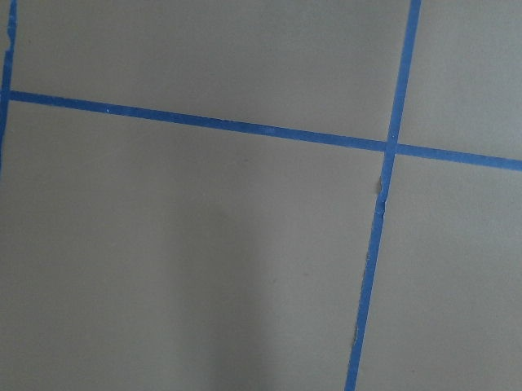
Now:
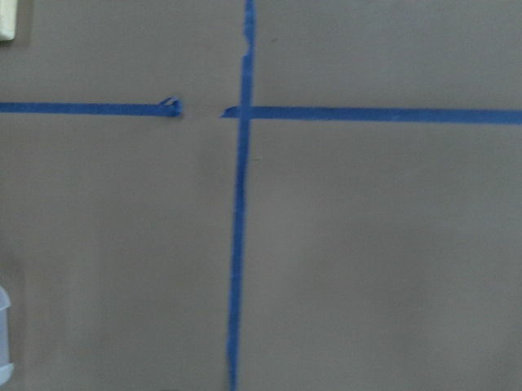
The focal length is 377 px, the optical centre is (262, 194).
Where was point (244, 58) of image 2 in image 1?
[6, 52]
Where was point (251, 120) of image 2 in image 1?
[9, 101]
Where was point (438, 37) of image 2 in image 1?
[140, 57]
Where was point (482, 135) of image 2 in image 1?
[163, 129]
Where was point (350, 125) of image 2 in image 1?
[78, 112]
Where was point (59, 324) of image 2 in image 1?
out of view
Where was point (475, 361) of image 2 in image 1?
[149, 281]
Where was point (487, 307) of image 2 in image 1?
[158, 245]
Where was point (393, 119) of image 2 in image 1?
[108, 111]
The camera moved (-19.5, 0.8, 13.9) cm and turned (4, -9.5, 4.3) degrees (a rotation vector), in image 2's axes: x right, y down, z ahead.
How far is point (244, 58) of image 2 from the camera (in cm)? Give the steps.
Match in image 1: (6, 52)
Lens distortion: small
Corrected for the turn = (6, 52) rotated by (-4, 9.5, -4.3) degrees = (85, 108)
Parallax in x = 85 − 244 = -159 px
Pixels from centre = 85 − 262 = -177 px
Depth = (focal length × move right − pixels from centre × move ahead) / parallax = (377 × (-19.5) − (-177) × 13.9) / (-159) = (-7351.5 − (-2460.3)) / (-159) = -4891.2 / (-159) = 30.8 cm
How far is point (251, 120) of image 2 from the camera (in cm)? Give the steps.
Match in image 1: (9, 101)
Lens distortion: small
Corrected for the turn = (9, 101) rotated by (-4, 9.5, -4.3) degrees = (89, 150)
Parallax in x = 89 − 251 = -162 px
Pixels from centre = 89 − 262 = -173 px
Depth = (focal length × move right − pixels from centre × move ahead) / parallax = (377 × (-19.5) − (-173) × 13.9) / (-162) = (-7351.5 − (-2404.7)) / (-162) = -4946.8 / (-162) = 30.5 cm
